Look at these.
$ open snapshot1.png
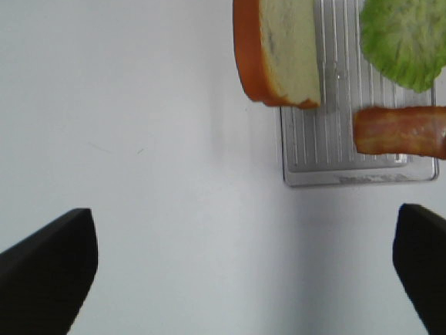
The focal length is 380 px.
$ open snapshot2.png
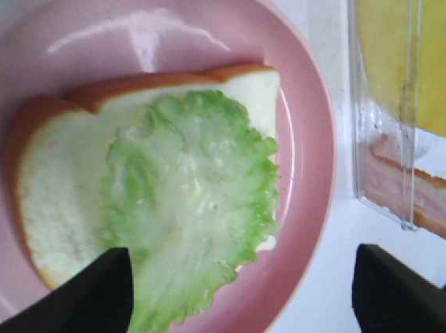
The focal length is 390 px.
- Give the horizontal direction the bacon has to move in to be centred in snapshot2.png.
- Left.
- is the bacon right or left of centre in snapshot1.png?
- Right.
